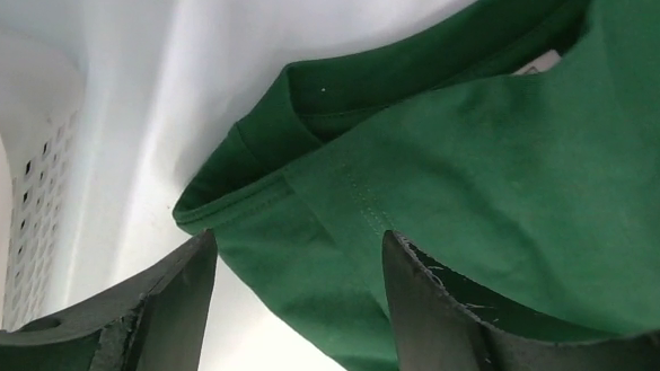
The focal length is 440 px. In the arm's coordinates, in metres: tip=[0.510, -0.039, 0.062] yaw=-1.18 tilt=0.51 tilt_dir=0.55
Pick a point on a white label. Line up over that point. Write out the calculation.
White label: at (542, 61)
Spot straight below the gripper: (305, 202)
Offset right in the image ≈ 0.086 m
Offset up in the image ≈ 0.054 m
Image right, in the arm's axes = (cos(yaw), sin(yaw)) = (cos(-1.18), sin(-1.18)) = (0.381, -0.925)
Image up, in the arm's axes = (-sin(yaw), cos(yaw)) = (0.925, 0.381)
Move = offset right × image right + offset up × image up = 0.086 × (0.381, -0.925) + 0.054 × (0.925, 0.381) = (0.083, -0.059) m
Goal = tip + move = (0.510, -0.039) + (0.083, -0.059) = (0.593, -0.098) m
Length of the move = √(0.083² + (-0.059)²) = 0.102 m
Lined up already (within 0.02 m)? 0.102 ≥ 0.02, so no
